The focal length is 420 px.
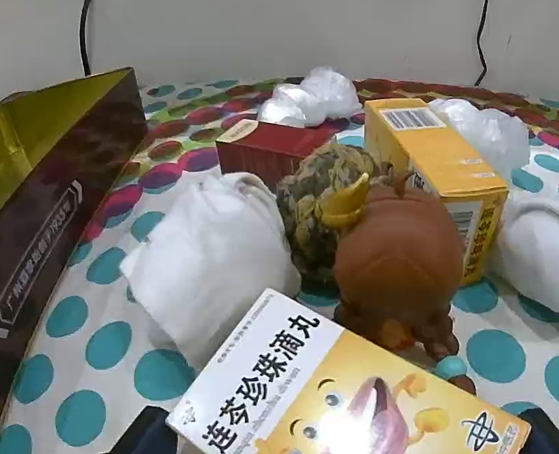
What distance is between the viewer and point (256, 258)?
13.3cm

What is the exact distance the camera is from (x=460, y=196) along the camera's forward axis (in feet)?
0.442

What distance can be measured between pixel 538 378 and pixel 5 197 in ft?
1.181

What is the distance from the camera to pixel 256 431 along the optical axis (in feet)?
0.310

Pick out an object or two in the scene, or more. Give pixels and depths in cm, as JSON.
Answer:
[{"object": "brown figurine", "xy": [394, 258], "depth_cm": 11.5}, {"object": "taller yellow box", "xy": [439, 157], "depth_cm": 15.3}, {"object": "flat yellow medicine box", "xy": [350, 429], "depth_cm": 9.1}, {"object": "dark red box", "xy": [269, 148], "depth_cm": 21.3}]

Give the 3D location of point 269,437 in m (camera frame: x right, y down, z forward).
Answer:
(-0.004, 0.051, 0.093)

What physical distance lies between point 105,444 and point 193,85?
339 millimetres

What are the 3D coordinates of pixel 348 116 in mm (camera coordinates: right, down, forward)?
(46, -78, 281)

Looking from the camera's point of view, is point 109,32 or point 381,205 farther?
point 109,32

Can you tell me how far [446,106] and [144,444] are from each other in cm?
21.6

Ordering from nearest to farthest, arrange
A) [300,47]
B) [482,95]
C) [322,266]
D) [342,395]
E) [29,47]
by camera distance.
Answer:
[342,395]
[322,266]
[482,95]
[300,47]
[29,47]

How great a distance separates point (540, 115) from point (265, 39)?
0.252 metres

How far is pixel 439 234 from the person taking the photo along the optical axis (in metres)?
0.116

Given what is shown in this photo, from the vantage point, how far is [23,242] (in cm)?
16.8

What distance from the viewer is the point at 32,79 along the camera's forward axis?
423mm

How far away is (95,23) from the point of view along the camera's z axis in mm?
374

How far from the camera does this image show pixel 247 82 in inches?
14.82

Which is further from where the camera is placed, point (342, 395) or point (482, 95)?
point (482, 95)
